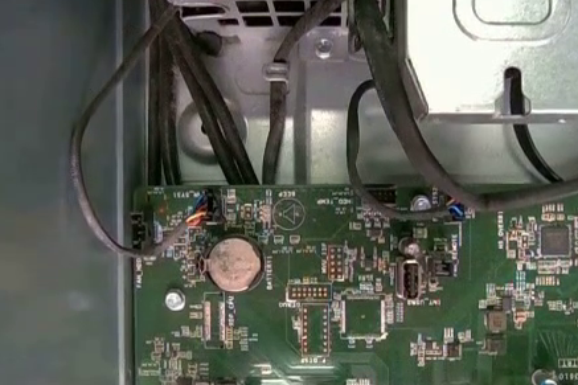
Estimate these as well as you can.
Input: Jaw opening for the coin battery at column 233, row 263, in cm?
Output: Best guess: 2.1 cm.
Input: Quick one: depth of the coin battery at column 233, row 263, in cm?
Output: The coin battery at column 233, row 263 sits about 19.5 cm away.
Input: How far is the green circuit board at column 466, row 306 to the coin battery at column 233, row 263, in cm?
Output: Straight line: 9.0 cm.
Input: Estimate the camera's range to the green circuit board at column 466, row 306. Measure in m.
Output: Around 0.200 m.
